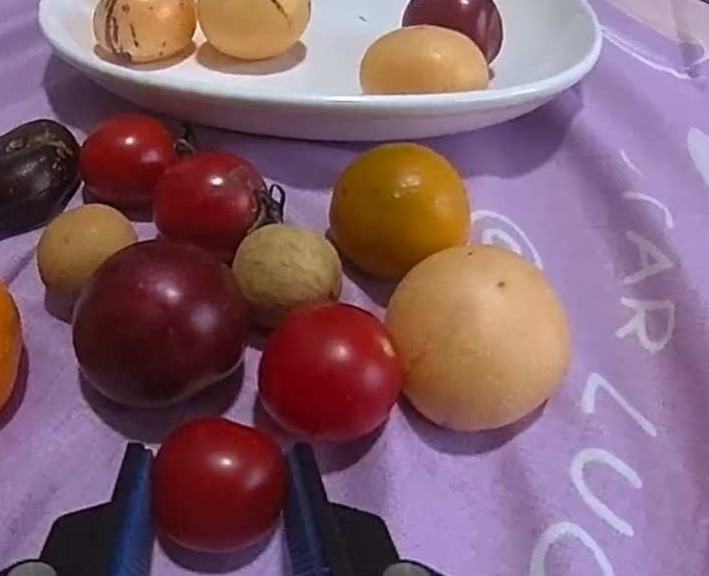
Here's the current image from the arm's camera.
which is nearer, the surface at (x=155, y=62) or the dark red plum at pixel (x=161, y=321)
dark red plum at pixel (x=161, y=321)
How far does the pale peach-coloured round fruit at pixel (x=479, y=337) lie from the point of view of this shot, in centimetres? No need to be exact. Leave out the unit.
13
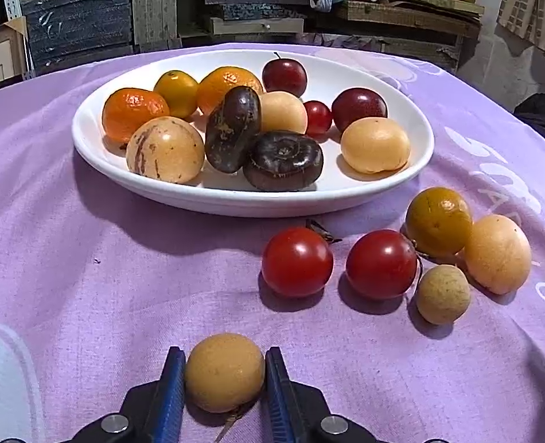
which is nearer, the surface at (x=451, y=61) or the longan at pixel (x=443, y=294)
longan at pixel (x=443, y=294)
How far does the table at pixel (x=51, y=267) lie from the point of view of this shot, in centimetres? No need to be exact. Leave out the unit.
16
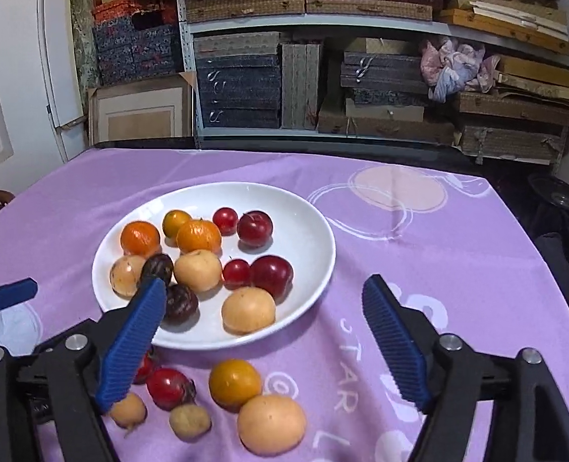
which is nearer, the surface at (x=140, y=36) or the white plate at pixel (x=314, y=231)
white plate at pixel (x=314, y=231)
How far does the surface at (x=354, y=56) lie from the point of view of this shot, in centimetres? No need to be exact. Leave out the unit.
113
